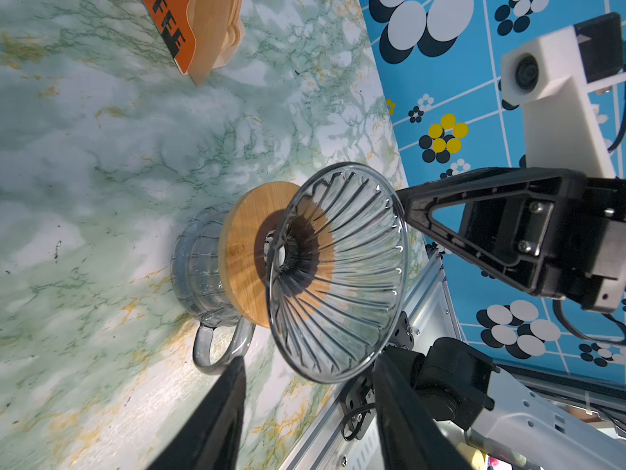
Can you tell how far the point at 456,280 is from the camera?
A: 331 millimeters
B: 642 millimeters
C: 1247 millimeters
B
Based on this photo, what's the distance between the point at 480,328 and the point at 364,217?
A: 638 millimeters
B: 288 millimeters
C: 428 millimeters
A
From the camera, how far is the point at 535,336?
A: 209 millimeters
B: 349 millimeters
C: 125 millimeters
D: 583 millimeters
D
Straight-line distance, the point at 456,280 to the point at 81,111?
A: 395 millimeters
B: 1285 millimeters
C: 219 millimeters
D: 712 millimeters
D
